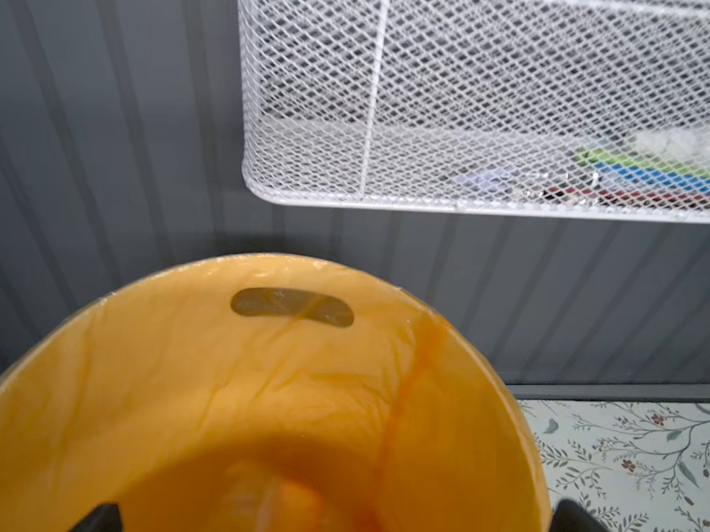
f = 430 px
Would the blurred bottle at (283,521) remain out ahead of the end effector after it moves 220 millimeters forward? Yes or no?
No.

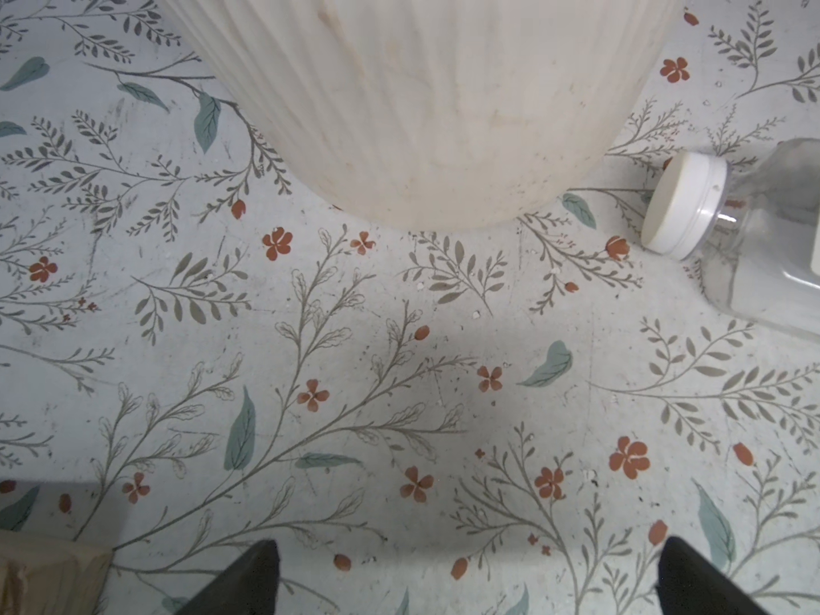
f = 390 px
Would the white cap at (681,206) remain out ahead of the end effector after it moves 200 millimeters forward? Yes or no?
No.

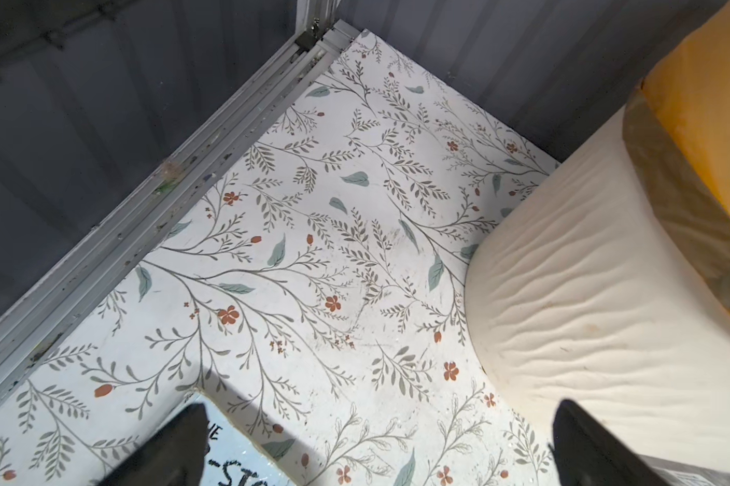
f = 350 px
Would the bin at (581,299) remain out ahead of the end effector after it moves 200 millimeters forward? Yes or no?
No.

